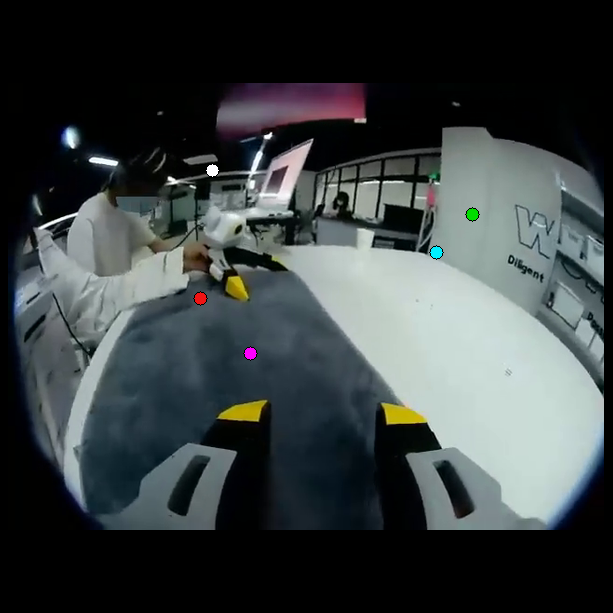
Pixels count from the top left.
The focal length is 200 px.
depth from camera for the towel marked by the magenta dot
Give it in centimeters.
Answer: approximately 20.2 centimeters
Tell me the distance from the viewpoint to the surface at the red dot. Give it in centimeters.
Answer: approximately 29.6 centimeters
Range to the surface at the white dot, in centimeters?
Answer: approximately 414.4 centimeters
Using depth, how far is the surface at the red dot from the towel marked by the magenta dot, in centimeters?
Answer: approximately 17.5 centimeters
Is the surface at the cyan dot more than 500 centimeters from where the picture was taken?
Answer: no
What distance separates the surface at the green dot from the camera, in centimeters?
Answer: approximately 164.4 centimeters
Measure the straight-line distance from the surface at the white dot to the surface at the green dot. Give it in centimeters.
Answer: approximately 653.1 centimeters
